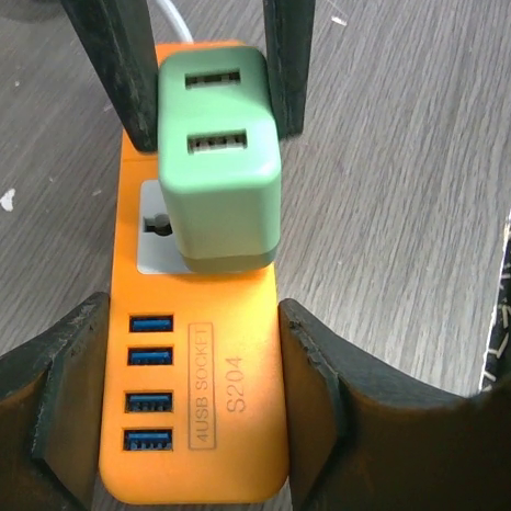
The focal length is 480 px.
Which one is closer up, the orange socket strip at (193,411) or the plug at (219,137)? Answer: plug
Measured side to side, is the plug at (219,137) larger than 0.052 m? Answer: no
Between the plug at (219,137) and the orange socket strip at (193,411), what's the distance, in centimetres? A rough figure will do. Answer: 7
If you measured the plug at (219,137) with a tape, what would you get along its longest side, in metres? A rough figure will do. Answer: 0.06
